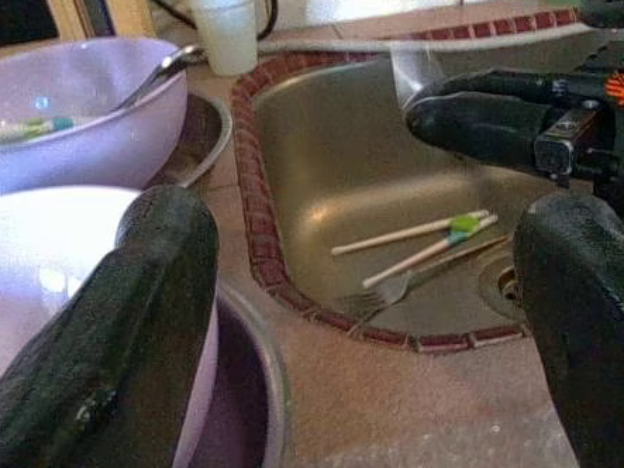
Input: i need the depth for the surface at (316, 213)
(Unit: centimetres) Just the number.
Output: 50.7
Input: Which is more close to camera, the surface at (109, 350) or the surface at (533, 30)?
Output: surface at (109, 350)
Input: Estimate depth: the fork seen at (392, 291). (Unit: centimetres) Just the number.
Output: 45.8
